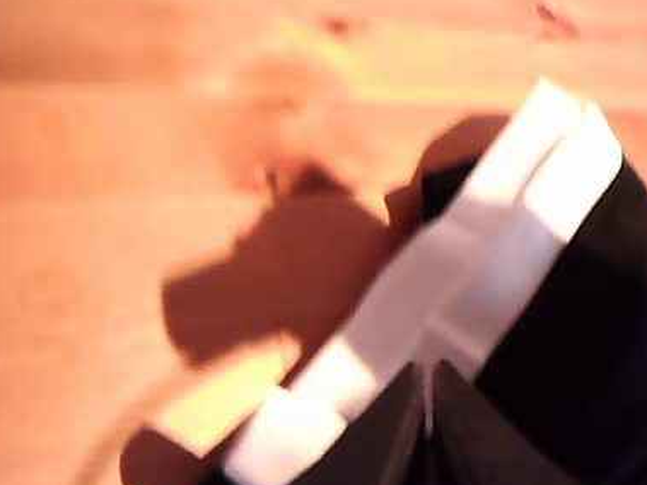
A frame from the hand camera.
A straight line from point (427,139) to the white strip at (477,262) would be 9.8 cm long.
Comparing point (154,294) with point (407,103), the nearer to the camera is point (154,294).
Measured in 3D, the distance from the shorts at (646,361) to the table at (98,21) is 26.8 cm.
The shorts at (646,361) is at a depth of 30.6 cm.
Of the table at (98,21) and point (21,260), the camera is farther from the table at (98,21).
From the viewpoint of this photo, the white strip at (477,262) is 30.4 cm away.
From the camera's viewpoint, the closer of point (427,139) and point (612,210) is point (612,210).
